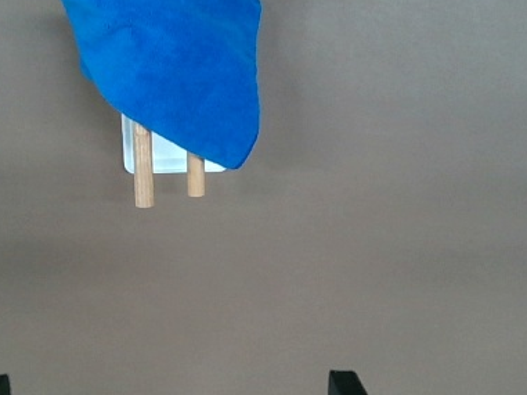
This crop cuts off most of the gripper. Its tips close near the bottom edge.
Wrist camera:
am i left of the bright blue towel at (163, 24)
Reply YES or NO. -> NO
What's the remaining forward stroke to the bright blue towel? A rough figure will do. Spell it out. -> twenty-three centimetres
